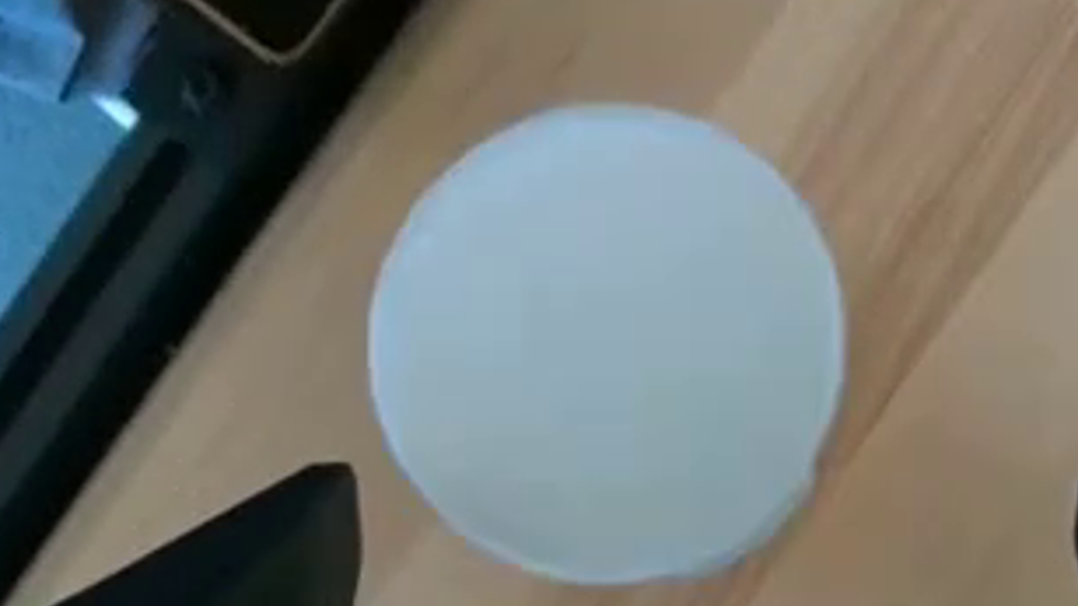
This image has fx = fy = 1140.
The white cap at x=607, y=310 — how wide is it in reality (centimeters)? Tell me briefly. The true width of the white cap at x=607, y=310 is 4.4 centimeters.
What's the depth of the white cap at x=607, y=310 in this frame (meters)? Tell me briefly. The distance between the lens and the white cap at x=607, y=310 is 0.105 meters.
